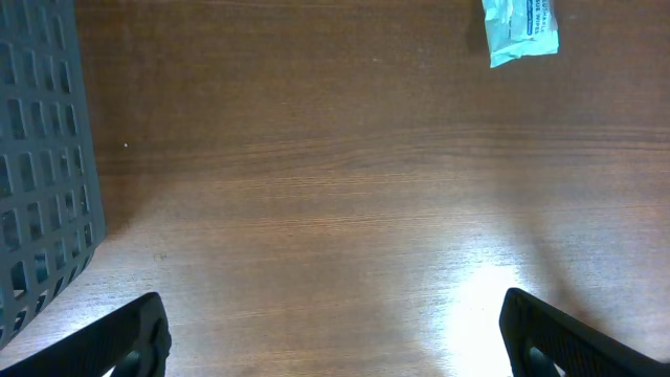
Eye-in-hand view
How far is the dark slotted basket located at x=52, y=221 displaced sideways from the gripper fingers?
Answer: Left 236mm.
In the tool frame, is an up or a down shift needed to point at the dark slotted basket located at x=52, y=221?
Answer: Down.
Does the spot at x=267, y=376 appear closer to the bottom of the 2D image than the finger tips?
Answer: Yes.
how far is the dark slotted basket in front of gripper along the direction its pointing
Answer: Around 168mm.
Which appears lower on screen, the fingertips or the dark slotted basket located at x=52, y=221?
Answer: The fingertips.
